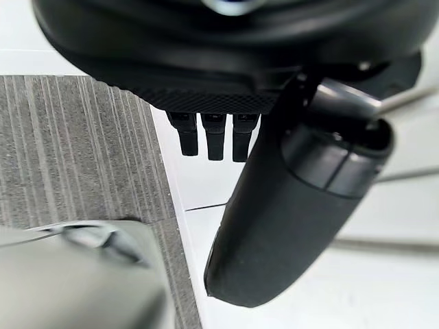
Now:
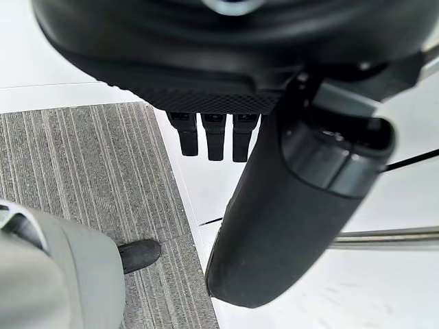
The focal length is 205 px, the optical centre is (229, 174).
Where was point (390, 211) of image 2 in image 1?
[369, 223]
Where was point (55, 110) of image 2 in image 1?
[39, 77]
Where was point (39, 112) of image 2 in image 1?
[22, 77]
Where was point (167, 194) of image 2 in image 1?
[154, 177]
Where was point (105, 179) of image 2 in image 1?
[90, 156]
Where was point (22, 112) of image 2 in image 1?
[3, 76]
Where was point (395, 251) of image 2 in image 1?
[368, 258]
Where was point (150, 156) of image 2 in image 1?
[139, 136]
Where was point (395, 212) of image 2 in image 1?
[373, 224]
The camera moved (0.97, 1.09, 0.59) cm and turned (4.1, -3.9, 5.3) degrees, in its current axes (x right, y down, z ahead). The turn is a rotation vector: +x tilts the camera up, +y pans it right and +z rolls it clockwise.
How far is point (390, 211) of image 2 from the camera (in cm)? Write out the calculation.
Match in image 1: (369, 223)
Lens distortion: small
With the camera's turn undone = (369, 223) rotated by (-4.1, 3.9, -5.3) degrees = (398, 227)
Parallax in y = 227 - 211 = 16 px
Pixels from centre = 227 - 174 = 53 px
Depth = (focal length · move down - pixels from centre · move ahead) / parallax = (205 · 1.09 - 53 · 0.59) / 16 = (223.45 - 31.27) / 16 = 192.18 / 16 = 12.0 cm
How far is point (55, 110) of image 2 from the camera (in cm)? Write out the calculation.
Match in image 1: (39, 77)
Lens distortion: small
With the camera's turn undone = (39, 77) rotated by (-4.1, 3.9, -5.3) degrees = (61, 115)
Parallax in x = 61 - 55 = 6 px, too small to triangulate
Depth by eye ≈ 57.8 cm
